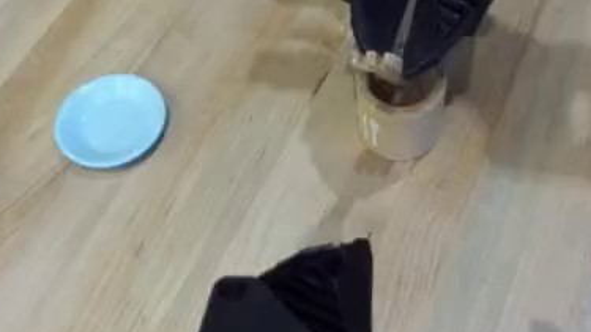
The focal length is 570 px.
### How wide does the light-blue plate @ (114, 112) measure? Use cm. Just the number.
8

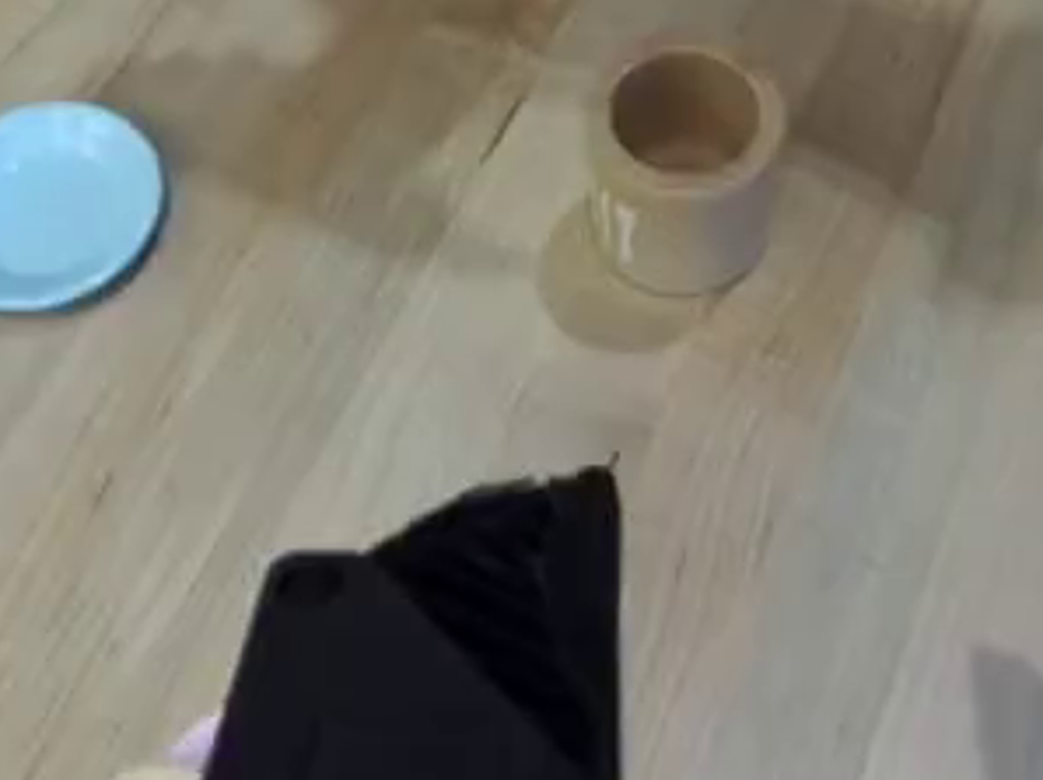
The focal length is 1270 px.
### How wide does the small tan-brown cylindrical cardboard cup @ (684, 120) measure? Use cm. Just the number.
5

